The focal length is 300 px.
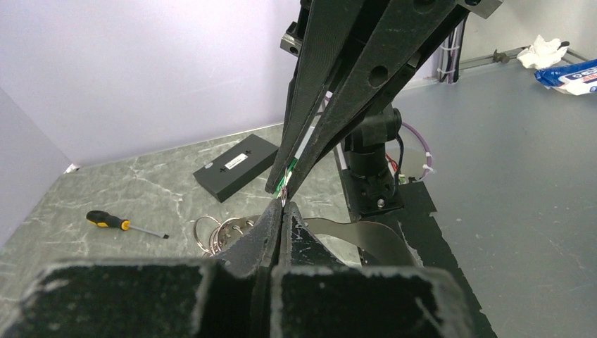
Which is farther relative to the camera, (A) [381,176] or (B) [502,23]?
(B) [502,23]

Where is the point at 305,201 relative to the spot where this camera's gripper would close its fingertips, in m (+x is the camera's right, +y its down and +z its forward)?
(0.019, 0.035, 0.382)

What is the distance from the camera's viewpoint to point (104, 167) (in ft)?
2.501

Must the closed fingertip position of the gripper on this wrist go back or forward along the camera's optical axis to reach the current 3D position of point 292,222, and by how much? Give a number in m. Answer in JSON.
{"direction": "back", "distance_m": 0.039}

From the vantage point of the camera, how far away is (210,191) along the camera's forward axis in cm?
57.9

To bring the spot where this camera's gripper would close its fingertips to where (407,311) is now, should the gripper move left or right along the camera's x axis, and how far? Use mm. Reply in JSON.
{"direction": "right", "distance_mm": 17}

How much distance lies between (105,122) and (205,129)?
0.248 meters

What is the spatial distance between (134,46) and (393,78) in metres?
0.670

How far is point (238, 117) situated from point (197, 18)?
243 mm

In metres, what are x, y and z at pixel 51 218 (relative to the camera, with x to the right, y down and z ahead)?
(-0.538, 0.104, 0.655)

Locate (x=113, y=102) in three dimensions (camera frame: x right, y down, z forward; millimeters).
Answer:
(-447, -166, 731)

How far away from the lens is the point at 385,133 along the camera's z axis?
0.432m

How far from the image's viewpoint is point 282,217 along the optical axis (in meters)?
0.116

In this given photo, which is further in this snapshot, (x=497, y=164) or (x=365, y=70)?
(x=497, y=164)

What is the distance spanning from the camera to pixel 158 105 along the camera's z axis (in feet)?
2.443

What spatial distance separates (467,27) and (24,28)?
1019 mm

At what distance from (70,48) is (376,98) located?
746mm

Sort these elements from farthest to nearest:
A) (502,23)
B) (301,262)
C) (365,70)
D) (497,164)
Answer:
(502,23), (497,164), (365,70), (301,262)

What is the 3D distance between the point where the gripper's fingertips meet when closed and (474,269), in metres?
0.340

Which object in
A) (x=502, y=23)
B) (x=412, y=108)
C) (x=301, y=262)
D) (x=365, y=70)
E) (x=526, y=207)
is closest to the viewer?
(x=301, y=262)

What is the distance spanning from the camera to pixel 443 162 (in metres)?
0.524

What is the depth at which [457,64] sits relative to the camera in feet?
2.263

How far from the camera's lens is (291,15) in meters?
0.632

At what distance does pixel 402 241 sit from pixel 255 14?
524 millimetres

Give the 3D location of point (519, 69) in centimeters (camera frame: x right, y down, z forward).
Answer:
(50.9, -23.3, 68.9)

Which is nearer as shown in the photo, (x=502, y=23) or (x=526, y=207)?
(x=526, y=207)

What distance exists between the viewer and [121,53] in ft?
2.154
